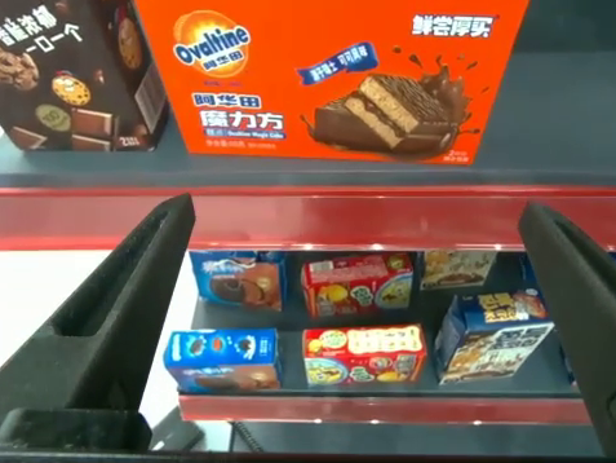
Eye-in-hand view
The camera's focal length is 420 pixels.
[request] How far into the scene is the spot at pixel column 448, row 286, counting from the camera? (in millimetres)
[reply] The camera is 597 millimetres from the spot at pixel column 448, row 286.
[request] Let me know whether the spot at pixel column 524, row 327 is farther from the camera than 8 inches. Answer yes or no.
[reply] yes
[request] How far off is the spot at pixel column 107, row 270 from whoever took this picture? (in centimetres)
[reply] About 9 centimetres.
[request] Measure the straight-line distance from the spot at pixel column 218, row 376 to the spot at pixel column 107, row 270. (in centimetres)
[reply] About 43 centimetres apart.
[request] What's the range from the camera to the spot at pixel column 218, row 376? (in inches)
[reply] The depth is 19 inches.
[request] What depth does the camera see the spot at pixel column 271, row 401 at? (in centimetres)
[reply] Approximately 51 centimetres.
